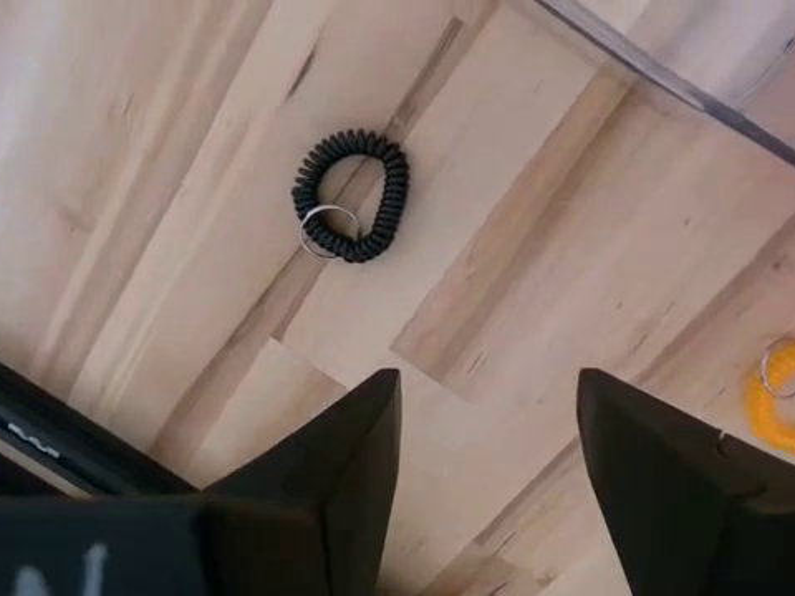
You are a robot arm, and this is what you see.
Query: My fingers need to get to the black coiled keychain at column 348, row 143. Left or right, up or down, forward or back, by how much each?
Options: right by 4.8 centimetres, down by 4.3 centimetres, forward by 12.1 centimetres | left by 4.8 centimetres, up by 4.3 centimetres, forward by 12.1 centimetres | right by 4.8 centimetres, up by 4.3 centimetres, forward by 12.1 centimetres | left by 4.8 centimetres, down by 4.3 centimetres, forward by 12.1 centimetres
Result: left by 4.8 centimetres, up by 4.3 centimetres, forward by 12.1 centimetres
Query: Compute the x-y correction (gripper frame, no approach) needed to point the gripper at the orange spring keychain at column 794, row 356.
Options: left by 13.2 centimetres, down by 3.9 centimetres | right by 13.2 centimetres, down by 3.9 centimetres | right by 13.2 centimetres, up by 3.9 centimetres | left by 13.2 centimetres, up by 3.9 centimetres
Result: right by 13.2 centimetres, down by 3.9 centimetres
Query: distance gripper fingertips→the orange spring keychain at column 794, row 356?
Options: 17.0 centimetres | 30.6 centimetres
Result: 17.0 centimetres
